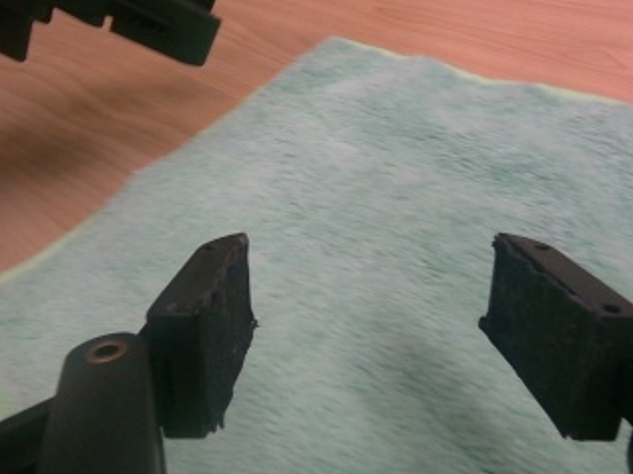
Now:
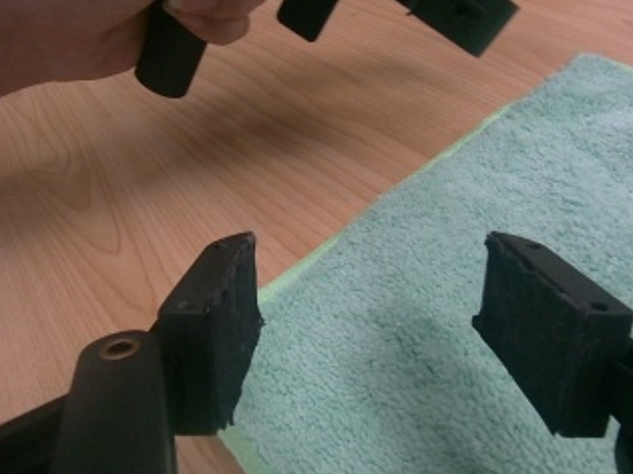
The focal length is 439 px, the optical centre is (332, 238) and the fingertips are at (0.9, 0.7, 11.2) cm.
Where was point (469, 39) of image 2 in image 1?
[181, 50]
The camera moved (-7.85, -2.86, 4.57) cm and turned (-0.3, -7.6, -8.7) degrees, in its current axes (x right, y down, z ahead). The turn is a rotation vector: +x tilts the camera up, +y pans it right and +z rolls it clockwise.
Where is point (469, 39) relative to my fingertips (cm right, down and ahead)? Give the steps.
Match in image 1: (181, 50)
Lens distortion: small
With the camera's turn undone = (181, 50) rotated by (0.3, 7.6, 8.7) degrees = (272, 37)
Shift in x = 272 − 469 = -197 px
Pixels from centre = 272 − 332 = -60 px
Depth = (focal length × move right − pixels from centre × move ahead) ÷ shift = (439 × (-7.85) − (-60) × 4.57) ÷ (-197) = (-3446.15 − (-274.2)) ÷ (-197) = -3171.95 ÷ (-197) = 16.1 cm
Right of the camera = (x − centre x) × depth ÷ focal length = (469 − 332) × 16.1 ÷ 439 = 5.0 cm
Down from the camera = (y − centre y) × depth ÷ focal length = (39 − 238) × 16.1 ÷ 439 = -7.3 cm
From the fingertips = (right, down, depth) − fingertips = (5.0, -7.3, 16.1) − (0.9, 0.7, 11.2) = (4.1, -8.0, 4.9) cm
If I closed now, would that point be between the fingertips? no
